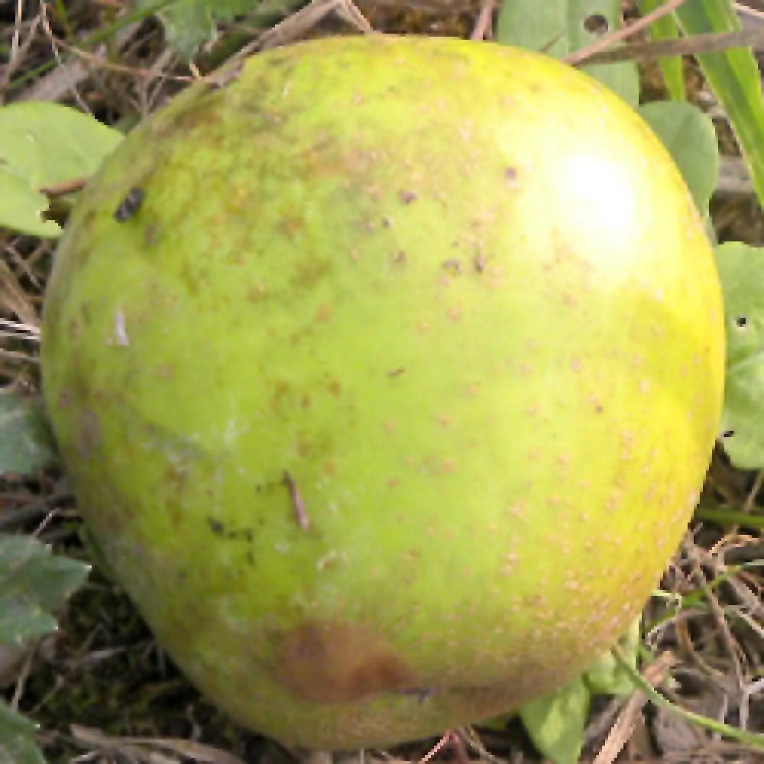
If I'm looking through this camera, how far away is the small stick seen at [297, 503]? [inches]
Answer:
7.3
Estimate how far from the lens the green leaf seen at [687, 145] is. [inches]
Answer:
9.6
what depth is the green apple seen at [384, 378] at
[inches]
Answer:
7.2
